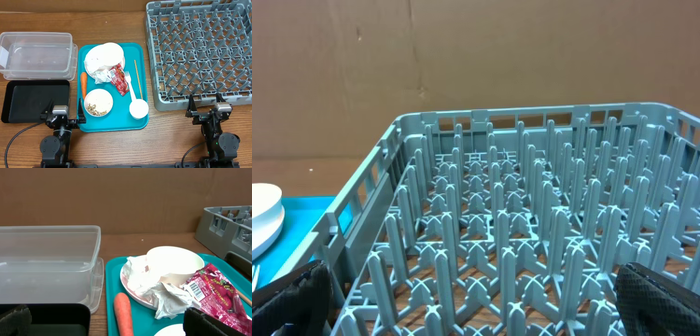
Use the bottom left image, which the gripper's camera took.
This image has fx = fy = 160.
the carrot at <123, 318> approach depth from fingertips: 11.9 cm.
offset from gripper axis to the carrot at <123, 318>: Right: 2.6 cm and down: 13.3 cm.
